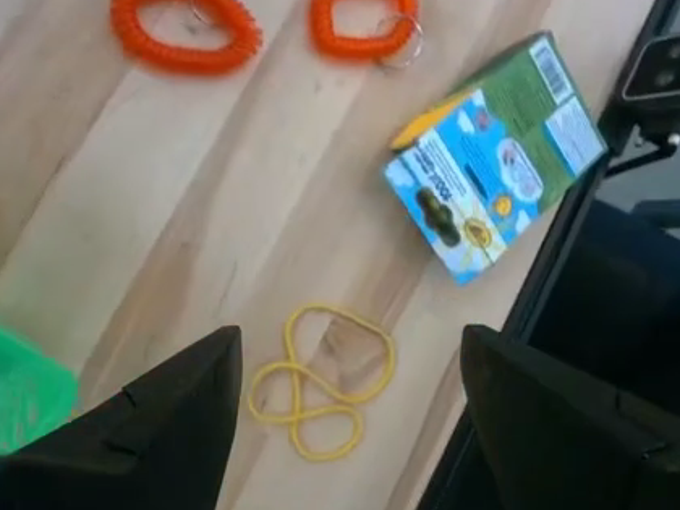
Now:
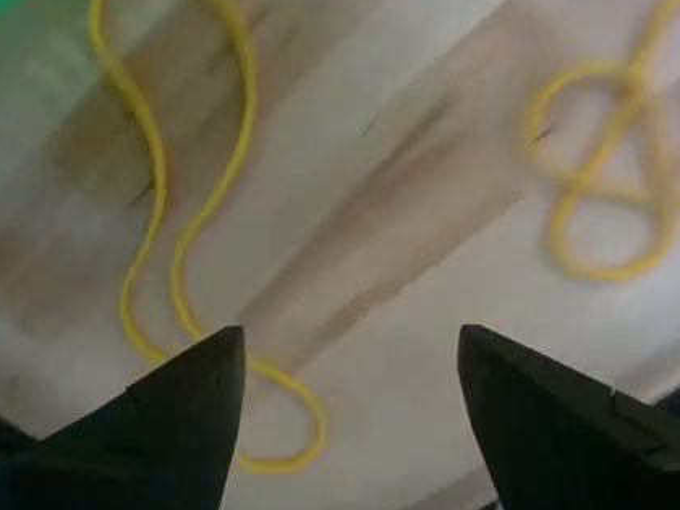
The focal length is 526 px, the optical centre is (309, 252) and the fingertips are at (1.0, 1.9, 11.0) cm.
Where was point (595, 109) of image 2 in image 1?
[282, 381]
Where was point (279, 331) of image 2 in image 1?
out of view
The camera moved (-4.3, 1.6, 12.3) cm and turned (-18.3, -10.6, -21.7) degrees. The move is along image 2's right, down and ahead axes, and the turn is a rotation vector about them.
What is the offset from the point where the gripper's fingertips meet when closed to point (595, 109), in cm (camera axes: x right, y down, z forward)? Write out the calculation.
In image 1: (282, 381)
Lens distortion: small
Corrected for the turn = (282, 381) rotated by (18.3, 10.6, 21.7) degrees = (364, 214)
Shift in x = 364 - 595 = -231 px
Pixels from centre = 364 - 309 = 55 px
Depth = (focal length · move right - pixels from centre · move ahead) / shift = (526 · (-4.3) - 55 · 12.3) / (-231) = (-2261.8 - 676.5) / (-231) = -2938.3 / (-231) = 12.7 cm
Right of the camera = (x - centre x) · depth / focal length = (595 - 309) · 12.7 / 526 = 6.9 cm
Down from the camera = (y - centre y) · depth / focal length = (109 - 252) · 12.7 / 526 = -3.5 cm
Offset = (right, down, depth) - fingertips = (6.9, -3.5, 12.7) - (1.0, 1.9, 11.0) = (5.9, -5.4, 1.7) cm
Between the fingers? no
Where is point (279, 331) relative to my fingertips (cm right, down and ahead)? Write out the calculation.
In image 1: out of view, so can't triangulate
Depth ≈ 14.7 cm
Right of the camera = (x - centre x) · depth / focal length = (279 - 309) · 14.7 / 526 = -0.8 cm
Down from the camera = (y - centre y) · depth / focal length = (331 - 252) · 14.7 / 526 = 2.2 cm
Offset = (right, down, depth) - fingertips = (-0.8, 2.2, 14.7) - (1.0, 1.9, 11.0) = (-1.8, 0.3, 3.7) cm
Between the fingers? no
